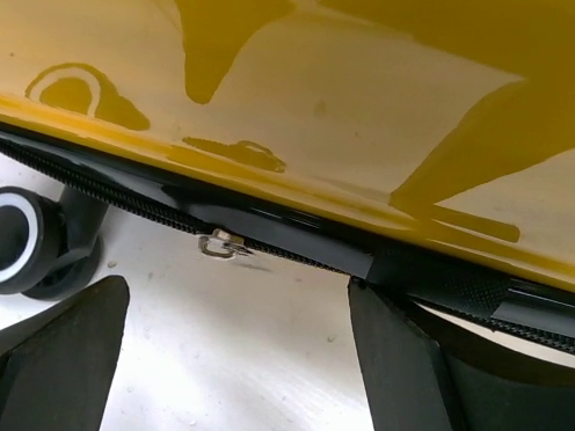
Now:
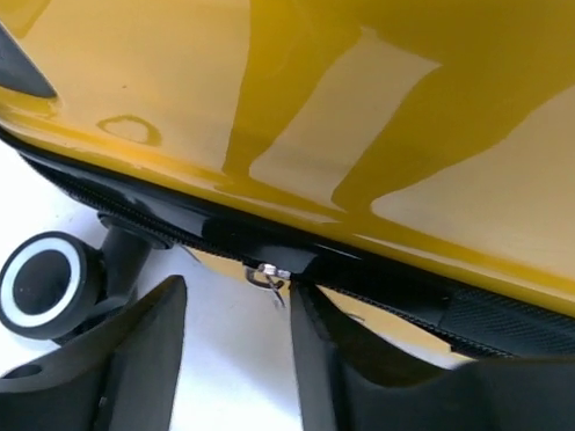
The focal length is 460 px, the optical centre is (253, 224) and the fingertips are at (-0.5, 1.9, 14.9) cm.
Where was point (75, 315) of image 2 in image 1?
[38, 269]
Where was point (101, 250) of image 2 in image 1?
[59, 203]
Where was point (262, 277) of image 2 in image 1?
[219, 246]
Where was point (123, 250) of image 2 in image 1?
[81, 203]
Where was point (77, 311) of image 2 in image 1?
[38, 265]
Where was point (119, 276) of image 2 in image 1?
[80, 228]
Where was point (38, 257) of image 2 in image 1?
out of view
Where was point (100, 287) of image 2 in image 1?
[60, 241]
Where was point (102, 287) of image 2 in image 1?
[63, 241]
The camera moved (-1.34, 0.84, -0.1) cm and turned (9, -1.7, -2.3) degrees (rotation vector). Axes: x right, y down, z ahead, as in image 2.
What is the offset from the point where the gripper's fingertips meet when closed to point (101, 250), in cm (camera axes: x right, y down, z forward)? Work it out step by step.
In image 1: (59, 203)
Lens distortion: small
With the camera's turn undone = (59, 203) rotated by (-9, 1.7, 2.3) degrees = (74, 268)
Disparity in x = 74 - 101 = -27 px
Pixels from centre = 74 - 253 = -179 px
Depth = (focal length × move right - pixels from centre × move ahead) / disparity = (460 × (-1.34) - (-179) × (-0.1)) / (-27) = (-616.4 - 17.9) / (-27) = -634.3 / (-27) = 23.5 cm
Right of the camera = (x - centre x) × depth / focal length = (101 - 253) × 23.5 / 460 = -7.8 cm
Down from the camera = (y - centre y) × depth / focal length = (250 - 224) × 23.5 / 460 = 1.3 cm
Offset = (right, down, depth) - fingertips = (-7.8, 1.3, 23.5) - (-0.5, 1.9, 14.9) = (-7.3, -0.6, 8.6) cm
Between the fingers? no
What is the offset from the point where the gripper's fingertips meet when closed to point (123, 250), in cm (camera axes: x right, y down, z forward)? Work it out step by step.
In image 1: (81, 203)
Lens distortion: small
With the camera's turn undone = (81, 203) rotated by (-9, 1.7, 2.3) degrees = (95, 269)
Disparity in x = 95 - 123 = -28 px
Pixels from centre = 95 - 253 = -158 px
Depth = (focal length × move right - pixels from centre × move ahead) / disparity = (460 × (-1.34) - (-158) × (-0.1)) / (-28) = (-616.4 - 15.8) / (-28) = -632.2 / (-28) = 22.6 cm
Right of the camera = (x - centre x) × depth / focal length = (123 - 253) × 22.6 / 460 = -6.4 cm
Down from the camera = (y - centre y) × depth / focal length = (250 - 224) × 22.6 / 460 = 1.3 cm
Offset = (right, down, depth) - fingertips = (-6.4, 1.3, 22.6) - (-0.5, 1.9, 14.9) = (-5.9, -0.6, 7.7) cm
Between the fingers? no
